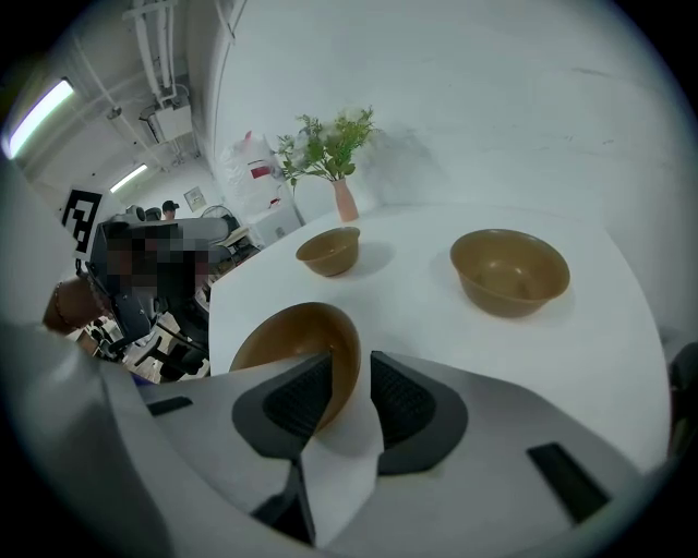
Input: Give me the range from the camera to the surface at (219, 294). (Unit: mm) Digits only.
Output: 391
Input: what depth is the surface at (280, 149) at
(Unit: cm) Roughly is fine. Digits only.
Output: 39
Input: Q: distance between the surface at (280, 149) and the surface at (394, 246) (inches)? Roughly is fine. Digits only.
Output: 17
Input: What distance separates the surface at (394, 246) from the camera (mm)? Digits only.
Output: 298
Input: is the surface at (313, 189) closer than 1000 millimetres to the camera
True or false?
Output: True.
